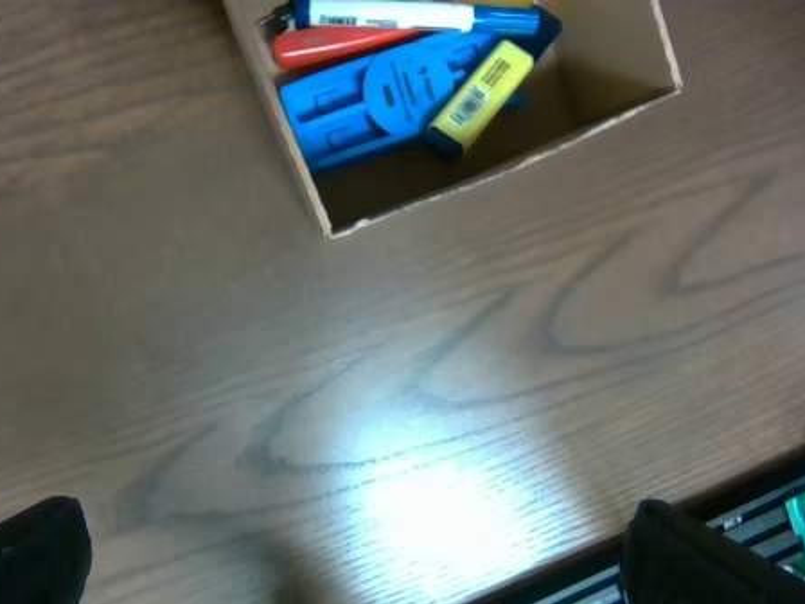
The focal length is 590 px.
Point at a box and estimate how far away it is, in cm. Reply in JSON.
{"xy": [604, 74], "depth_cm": 33.5}
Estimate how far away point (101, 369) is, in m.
0.37
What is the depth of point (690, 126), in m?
0.39
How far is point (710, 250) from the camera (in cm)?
40.1
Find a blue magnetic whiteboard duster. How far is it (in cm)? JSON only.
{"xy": [360, 106], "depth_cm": 34.2}
